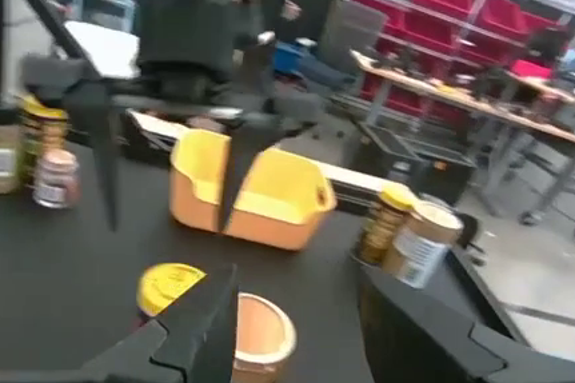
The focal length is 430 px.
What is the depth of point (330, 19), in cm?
357.3
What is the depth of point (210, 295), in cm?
8.4
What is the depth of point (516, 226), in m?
3.355
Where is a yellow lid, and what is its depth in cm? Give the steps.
Position in the image: (168, 278)
Opposite edges: (138, 303), (185, 265)
Apparent size = √((185 - 138)² + (303 - 265)²) = 60 px
Actual size ≈ 4.3 cm
Depth = focal length × actual size / apparent size = 430 × 4.3 / 60 = 30.8 cm
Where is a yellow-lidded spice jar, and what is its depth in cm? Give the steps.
Position in the image: (391, 208)
Opposite edges: (367, 213), (396, 230)
Apparent size = √((396 - 367)² + (230 - 213)²) = 34 px
Actual size ≈ 4.2 cm
Depth = focal length × actual size / apparent size = 430 × 4.2 / 34 = 53.1 cm
